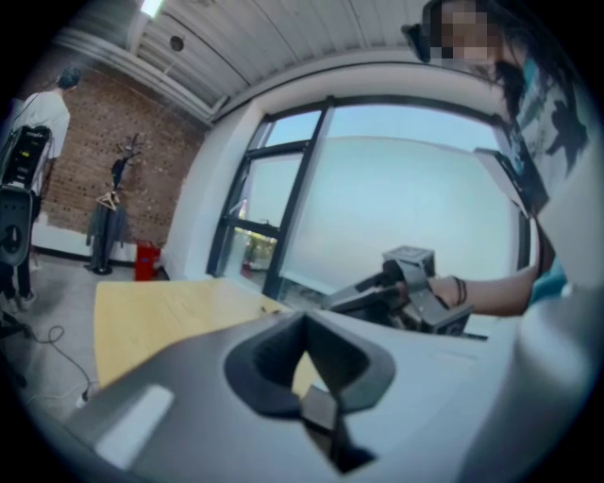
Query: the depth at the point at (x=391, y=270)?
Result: It's roughly 19.2 centimeters from the lens.
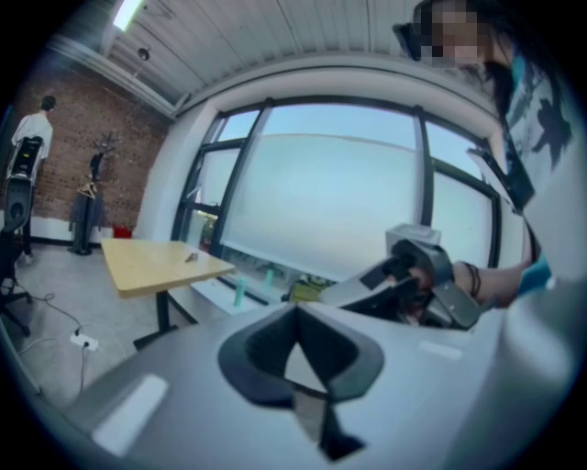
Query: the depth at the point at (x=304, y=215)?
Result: It's roughly 118.3 centimeters from the lens.
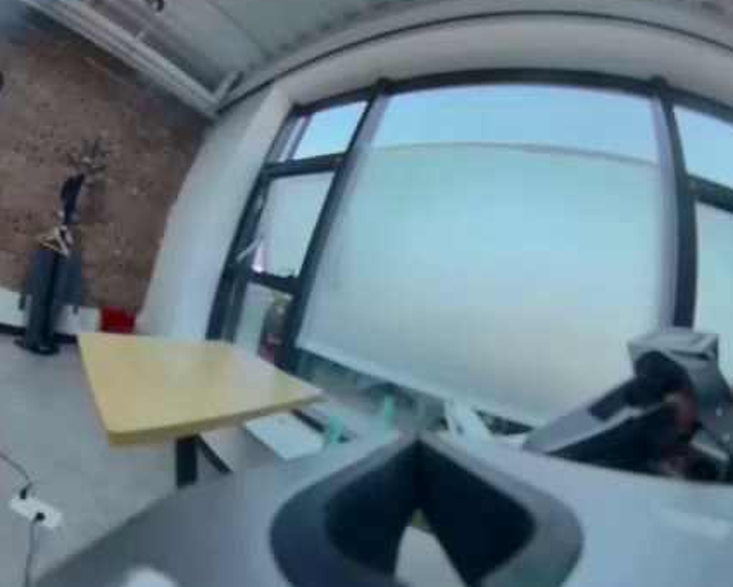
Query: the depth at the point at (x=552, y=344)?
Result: It's roughly 87.2 centimeters from the lens.
